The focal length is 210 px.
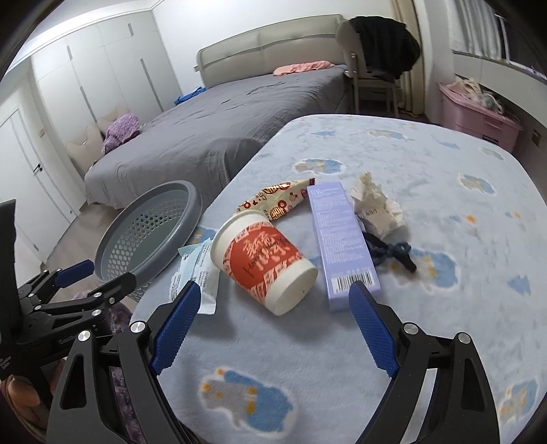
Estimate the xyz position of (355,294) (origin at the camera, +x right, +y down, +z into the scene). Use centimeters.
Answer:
(4.3, 3.3, 10.4)

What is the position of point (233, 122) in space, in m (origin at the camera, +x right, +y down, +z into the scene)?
(-0.115, -0.309, 0.521)

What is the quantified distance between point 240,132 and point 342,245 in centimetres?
41.0

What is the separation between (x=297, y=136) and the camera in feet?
1.45

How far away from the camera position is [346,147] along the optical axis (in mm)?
366

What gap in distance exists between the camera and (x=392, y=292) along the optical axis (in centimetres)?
17.1

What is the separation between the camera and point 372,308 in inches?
3.30

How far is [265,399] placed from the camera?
0.440ft

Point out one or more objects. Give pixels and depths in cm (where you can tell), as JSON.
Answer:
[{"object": "snack bag", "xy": [277, 202], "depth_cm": 27.0}, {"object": "dark cord", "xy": [393, 254]}, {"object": "light blue tablecloth", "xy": [444, 324], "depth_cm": 13.2}, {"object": "purple box", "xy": [340, 239], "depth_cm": 18.9}]

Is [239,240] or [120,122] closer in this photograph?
[239,240]

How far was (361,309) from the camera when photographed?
9.4 centimetres

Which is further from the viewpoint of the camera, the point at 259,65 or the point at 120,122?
the point at 259,65

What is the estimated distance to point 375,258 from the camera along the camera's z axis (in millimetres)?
189

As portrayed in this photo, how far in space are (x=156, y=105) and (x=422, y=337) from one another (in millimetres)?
3305

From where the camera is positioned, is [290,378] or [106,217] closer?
[290,378]

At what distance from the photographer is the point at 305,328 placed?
0.17 metres

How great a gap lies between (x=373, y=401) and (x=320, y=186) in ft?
0.77

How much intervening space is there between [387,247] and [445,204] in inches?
5.73
